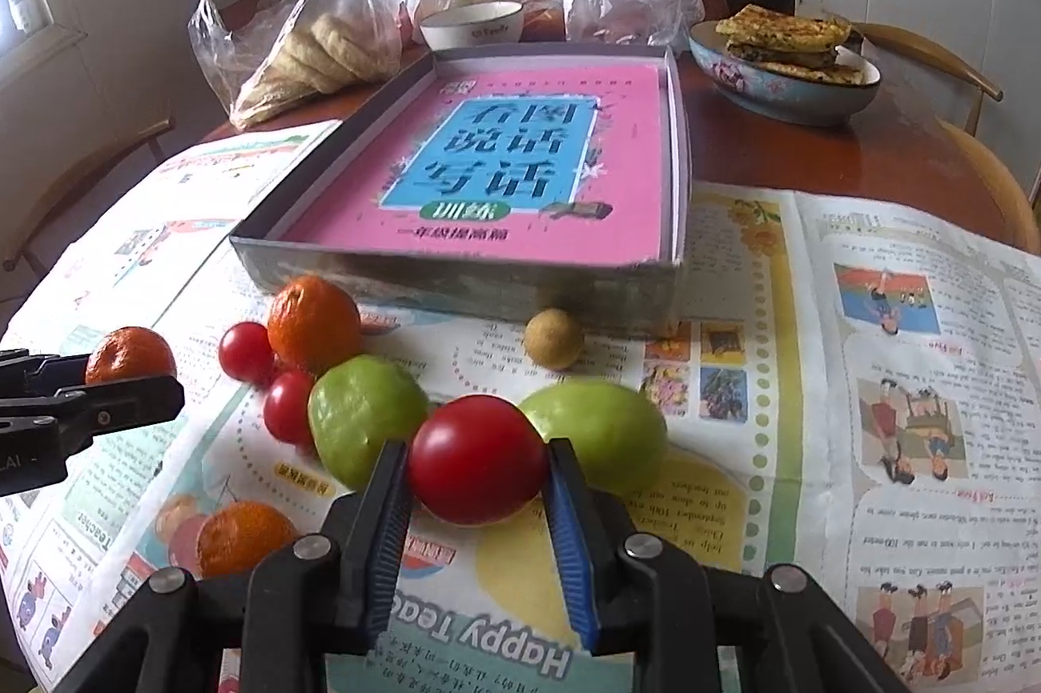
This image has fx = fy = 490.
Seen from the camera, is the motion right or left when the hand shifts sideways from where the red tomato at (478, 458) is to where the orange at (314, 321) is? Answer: left
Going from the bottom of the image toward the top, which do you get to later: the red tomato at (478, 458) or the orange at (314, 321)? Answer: the orange
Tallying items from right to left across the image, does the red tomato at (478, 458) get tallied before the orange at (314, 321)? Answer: yes
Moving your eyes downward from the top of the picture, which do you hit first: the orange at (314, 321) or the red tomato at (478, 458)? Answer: the orange
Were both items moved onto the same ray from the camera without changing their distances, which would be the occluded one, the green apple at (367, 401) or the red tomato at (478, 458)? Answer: the green apple
